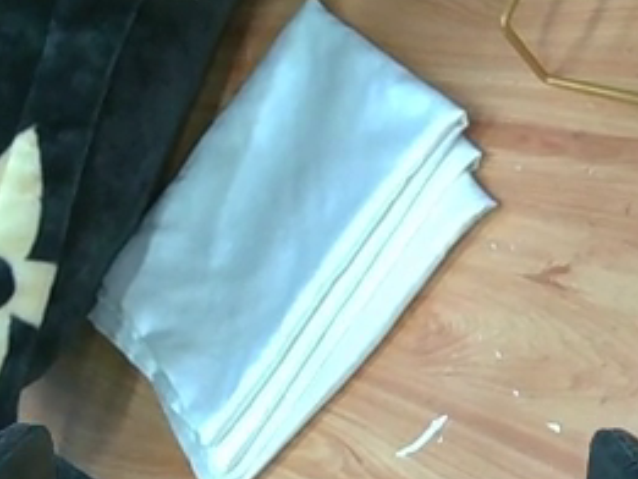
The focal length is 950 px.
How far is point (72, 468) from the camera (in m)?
0.65
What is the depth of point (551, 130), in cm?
45.8
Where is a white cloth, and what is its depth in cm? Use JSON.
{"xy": [328, 189], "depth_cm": 52.1}
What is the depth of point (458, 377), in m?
0.46
